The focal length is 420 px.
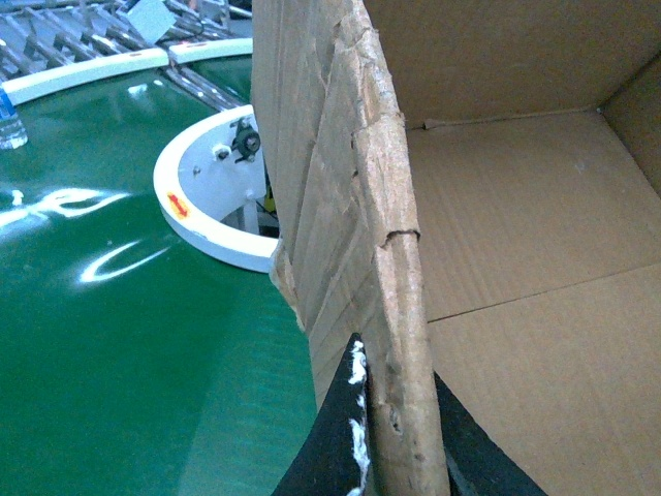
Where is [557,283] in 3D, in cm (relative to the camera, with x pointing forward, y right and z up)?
(28.7, 15.1, -1.8)

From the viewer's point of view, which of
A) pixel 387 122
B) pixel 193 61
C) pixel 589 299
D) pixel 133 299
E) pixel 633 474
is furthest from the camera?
pixel 193 61

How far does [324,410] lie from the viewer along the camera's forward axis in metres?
0.069

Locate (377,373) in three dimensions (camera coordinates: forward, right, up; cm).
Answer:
(7.9, 0.7, -2.2)

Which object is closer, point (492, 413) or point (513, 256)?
point (492, 413)

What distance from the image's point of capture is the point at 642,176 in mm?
348

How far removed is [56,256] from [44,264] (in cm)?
1.8

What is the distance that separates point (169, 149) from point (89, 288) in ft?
1.071

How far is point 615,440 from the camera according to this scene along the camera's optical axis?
0.814ft

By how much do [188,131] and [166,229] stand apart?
27.9 cm

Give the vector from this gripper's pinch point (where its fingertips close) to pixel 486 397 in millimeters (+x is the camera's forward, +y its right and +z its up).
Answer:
(146, 79, -60)

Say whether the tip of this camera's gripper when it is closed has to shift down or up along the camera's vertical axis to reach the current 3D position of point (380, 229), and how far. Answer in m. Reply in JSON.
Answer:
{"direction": "up", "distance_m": 0.028}

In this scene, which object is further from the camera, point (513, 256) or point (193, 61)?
point (193, 61)

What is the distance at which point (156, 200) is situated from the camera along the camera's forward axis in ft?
2.361

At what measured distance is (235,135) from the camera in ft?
2.995

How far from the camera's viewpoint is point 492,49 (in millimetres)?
274

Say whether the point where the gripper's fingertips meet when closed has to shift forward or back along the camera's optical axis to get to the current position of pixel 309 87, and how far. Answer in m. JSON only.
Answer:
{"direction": "forward", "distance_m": 0.024}

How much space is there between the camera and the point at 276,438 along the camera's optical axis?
418 mm

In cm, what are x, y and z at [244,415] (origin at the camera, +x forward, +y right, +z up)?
(43.5, -10.0, -16.6)

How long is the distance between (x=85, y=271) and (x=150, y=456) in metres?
0.311

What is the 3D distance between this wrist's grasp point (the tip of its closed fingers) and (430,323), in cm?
17.3

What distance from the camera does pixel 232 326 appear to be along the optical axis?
1.711ft

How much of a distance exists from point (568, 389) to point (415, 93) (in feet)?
0.725

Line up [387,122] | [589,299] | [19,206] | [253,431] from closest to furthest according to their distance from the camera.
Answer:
[387,122] < [589,299] < [253,431] < [19,206]

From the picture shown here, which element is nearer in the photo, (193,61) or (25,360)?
(25,360)

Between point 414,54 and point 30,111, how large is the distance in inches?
40.17

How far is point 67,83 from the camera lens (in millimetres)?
1024
